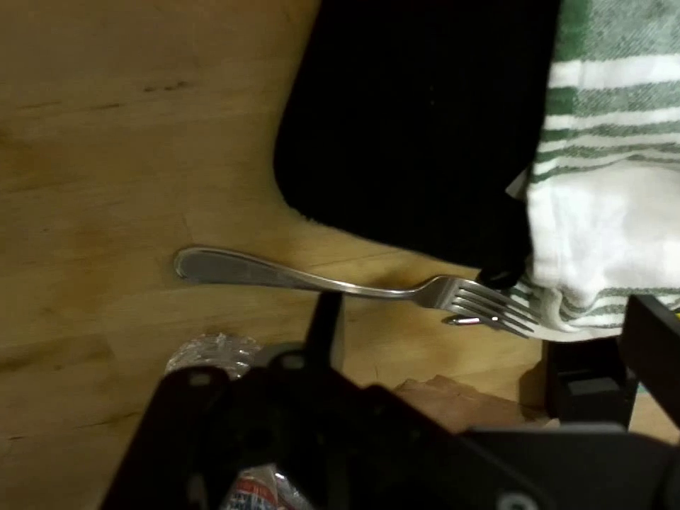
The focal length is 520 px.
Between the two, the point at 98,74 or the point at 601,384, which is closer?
the point at 98,74

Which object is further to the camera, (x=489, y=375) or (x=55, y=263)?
(x=489, y=375)

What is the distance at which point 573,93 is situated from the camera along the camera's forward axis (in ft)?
0.730

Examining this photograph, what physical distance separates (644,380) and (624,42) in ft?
0.495

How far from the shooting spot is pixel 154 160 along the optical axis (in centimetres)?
24.1

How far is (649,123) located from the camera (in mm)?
232

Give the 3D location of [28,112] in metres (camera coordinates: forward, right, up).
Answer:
(0.222, -0.125, 0.058)

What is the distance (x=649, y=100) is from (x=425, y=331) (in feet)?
0.596

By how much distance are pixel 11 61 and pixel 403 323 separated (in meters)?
0.232

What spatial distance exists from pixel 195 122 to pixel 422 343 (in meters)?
0.196

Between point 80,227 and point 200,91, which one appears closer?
point 200,91

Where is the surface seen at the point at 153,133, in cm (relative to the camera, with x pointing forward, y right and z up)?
(23.3, -8.0, 5.3)

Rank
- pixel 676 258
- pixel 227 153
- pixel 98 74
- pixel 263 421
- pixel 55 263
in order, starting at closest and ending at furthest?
1. pixel 263 421
2. pixel 98 74
3. pixel 227 153
4. pixel 55 263
5. pixel 676 258

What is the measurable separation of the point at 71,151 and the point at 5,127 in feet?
0.080

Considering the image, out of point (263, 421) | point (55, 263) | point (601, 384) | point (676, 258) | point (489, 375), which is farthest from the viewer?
point (489, 375)

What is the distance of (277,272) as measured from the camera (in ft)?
0.941

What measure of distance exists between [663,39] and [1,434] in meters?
0.423

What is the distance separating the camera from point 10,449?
34.9 centimetres

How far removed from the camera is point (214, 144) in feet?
0.783

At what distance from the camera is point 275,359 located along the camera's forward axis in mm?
117

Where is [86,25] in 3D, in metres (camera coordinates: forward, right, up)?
(0.205, -0.095, 0.087)

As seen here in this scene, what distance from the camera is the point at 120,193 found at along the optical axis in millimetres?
248

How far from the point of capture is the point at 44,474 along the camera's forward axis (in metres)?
0.368
